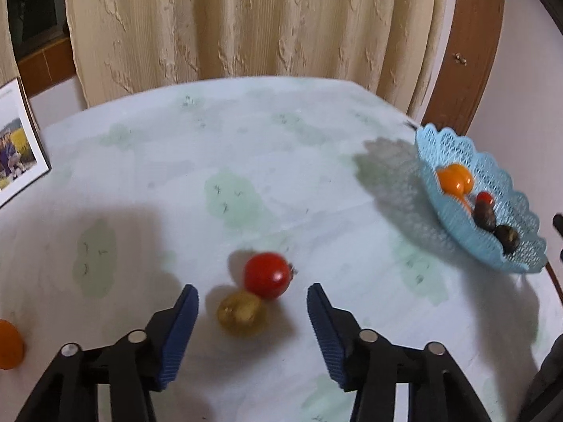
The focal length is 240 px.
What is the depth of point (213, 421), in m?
0.099
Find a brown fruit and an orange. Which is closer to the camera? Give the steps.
Brown fruit: at (240, 314), depth ≈ 12.0 cm
Orange: at (458, 168), depth ≈ 20.4 cm
Comparison: 12.0 < 20.4
Answer: brown fruit
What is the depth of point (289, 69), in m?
0.531
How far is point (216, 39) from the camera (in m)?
0.426
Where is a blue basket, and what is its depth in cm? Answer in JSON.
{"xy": [443, 148], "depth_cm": 23.0}
